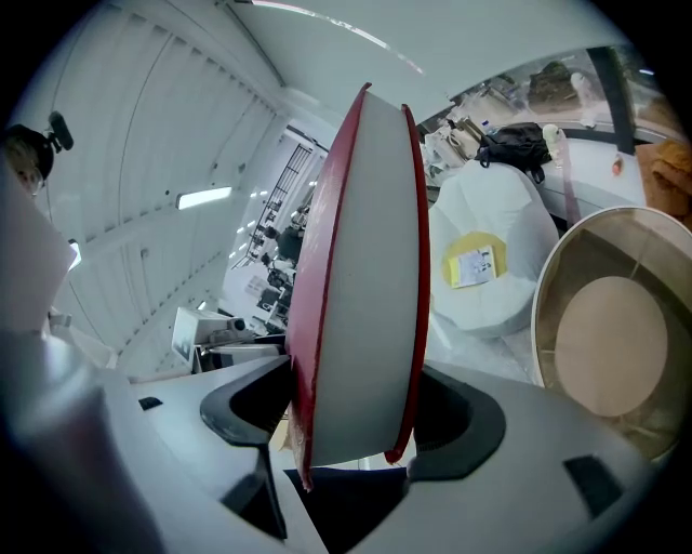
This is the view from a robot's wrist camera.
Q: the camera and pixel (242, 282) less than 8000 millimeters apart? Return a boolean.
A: true
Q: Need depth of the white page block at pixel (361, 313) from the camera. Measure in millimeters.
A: 73 millimeters, roughly.
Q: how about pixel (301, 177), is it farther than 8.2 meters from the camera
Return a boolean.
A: false
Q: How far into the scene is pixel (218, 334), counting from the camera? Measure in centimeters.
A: Depth: 19 centimeters.
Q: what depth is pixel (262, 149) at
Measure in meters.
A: Somewhere near 2.72 meters.
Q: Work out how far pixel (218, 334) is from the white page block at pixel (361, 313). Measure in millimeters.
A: It comes to 224 millimeters.
